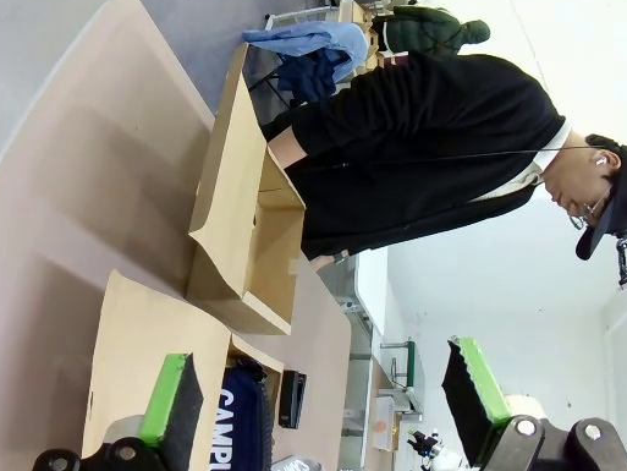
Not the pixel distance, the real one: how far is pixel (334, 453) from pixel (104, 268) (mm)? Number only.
982

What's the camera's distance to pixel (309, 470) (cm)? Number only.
83.2

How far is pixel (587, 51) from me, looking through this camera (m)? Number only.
3.082

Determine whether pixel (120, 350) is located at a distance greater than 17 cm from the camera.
Yes.

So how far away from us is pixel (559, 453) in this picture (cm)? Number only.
8.8

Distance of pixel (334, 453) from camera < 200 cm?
Yes.

